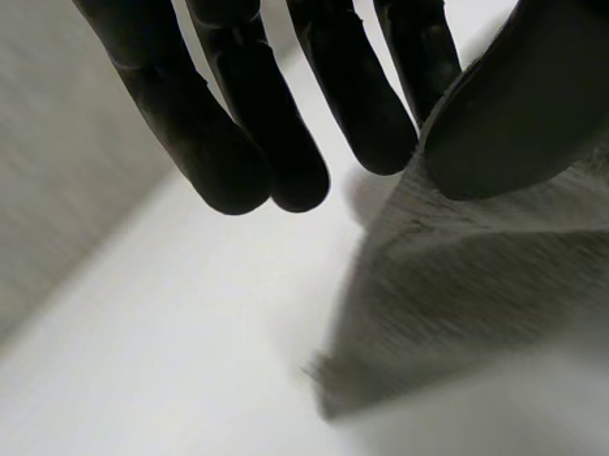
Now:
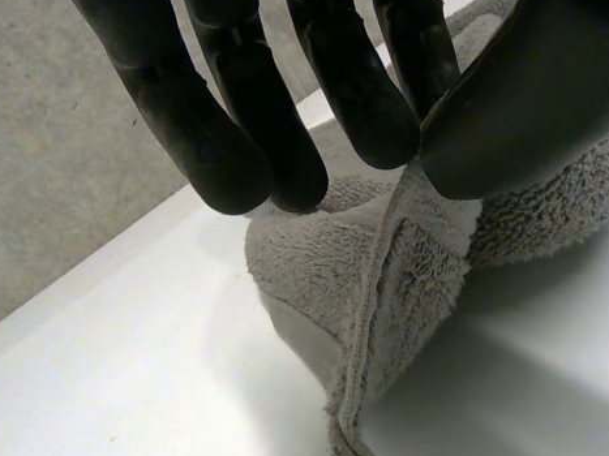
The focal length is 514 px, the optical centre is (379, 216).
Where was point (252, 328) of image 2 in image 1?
[294, 368]
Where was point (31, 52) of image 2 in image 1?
out of view
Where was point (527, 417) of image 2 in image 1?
out of view
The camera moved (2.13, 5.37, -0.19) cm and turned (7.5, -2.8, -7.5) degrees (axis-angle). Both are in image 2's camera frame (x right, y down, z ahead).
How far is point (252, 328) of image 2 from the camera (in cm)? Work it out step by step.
Same point in image 1: (294, 368)
Lens distortion: small
Without the rotation = (294, 368) rotated by (-7.5, 2.8, 7.5) degrees = (292, 431)
Shift in y = 431 - 328 = 103 px
Pixels from centre = 431 - 216 = 215 px
Depth = (focal length * move down - pixels from centre * move ahead) / shift = (514 * 5.37 - 215 * (-0.19)) / 103 = (2760.18 - (-40.85)) / 103 = 2801.03 / 103 = 27.2 cm
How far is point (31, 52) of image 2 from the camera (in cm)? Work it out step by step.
Same point in image 1: out of view, so can't triangulate
Depth by eye ≈ 57.2 cm
